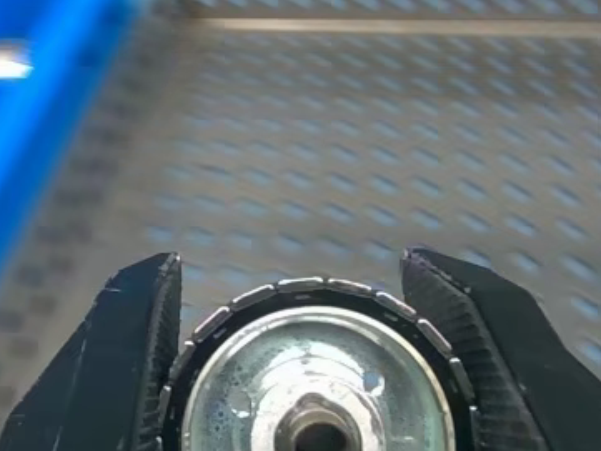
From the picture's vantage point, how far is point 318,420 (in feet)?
0.242

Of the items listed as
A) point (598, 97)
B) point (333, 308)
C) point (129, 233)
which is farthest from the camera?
point (598, 97)

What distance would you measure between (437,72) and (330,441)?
24.9cm

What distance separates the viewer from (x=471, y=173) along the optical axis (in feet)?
0.852

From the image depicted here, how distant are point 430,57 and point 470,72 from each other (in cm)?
1.9

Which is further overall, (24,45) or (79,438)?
(24,45)

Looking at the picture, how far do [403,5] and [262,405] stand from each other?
269mm

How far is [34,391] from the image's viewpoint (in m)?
0.064

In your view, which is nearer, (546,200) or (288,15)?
(546,200)

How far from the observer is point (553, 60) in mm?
301

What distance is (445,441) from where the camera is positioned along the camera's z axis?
0.075 m

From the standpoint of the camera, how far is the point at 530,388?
0.068 meters

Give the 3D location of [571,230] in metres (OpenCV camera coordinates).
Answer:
(0.093, 0.001, 0.242)

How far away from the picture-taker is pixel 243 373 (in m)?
0.077

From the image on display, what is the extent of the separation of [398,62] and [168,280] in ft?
0.784

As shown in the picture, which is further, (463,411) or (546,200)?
(546,200)

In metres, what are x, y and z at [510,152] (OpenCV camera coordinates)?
(0.081, -0.029, 0.267)

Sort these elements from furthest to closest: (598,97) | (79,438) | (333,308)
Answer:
(598,97), (333,308), (79,438)

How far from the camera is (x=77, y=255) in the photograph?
0.750ft

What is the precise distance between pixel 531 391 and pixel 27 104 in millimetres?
208

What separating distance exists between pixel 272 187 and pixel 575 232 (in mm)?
108

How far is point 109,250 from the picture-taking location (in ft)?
0.761

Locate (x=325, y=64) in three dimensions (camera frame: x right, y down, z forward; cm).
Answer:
(1.1, -7.4, 30.3)
